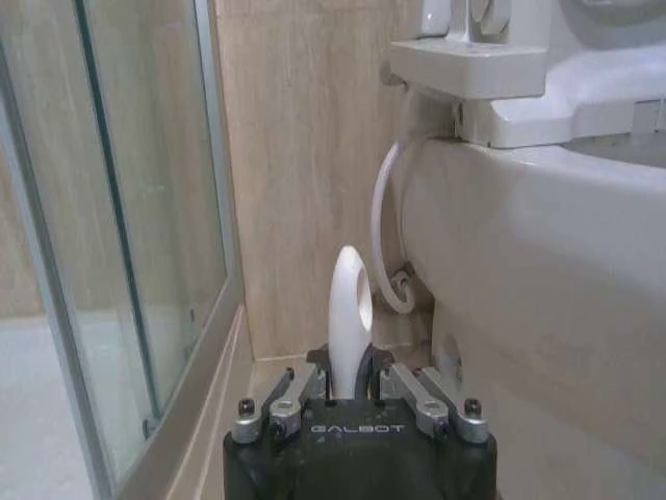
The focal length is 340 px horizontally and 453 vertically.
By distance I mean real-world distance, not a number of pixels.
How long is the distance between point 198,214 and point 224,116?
0.532 ft

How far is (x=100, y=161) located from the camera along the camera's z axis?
13.51 inches

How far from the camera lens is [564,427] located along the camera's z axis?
403mm

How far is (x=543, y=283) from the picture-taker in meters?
0.335

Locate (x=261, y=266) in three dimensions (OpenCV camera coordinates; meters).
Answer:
(-0.165, 0.023, 0.757)

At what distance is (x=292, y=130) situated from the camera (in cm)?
70.3

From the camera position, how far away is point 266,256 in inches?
29.62

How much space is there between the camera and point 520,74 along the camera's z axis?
0.251 metres

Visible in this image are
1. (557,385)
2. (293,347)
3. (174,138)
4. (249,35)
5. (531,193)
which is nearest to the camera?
(531,193)

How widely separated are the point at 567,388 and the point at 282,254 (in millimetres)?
553

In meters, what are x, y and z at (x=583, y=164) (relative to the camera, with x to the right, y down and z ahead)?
(0.221, -0.059, 0.298)

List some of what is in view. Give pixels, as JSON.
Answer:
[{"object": "toilet brush", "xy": [351, 301]}]

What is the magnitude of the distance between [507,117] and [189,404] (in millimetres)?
517

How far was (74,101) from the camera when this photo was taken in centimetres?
30.7

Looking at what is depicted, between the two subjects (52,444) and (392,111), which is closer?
(52,444)

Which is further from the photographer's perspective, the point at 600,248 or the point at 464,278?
the point at 464,278

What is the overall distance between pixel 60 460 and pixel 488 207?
2.275ft

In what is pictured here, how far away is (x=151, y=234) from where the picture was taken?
1.508ft
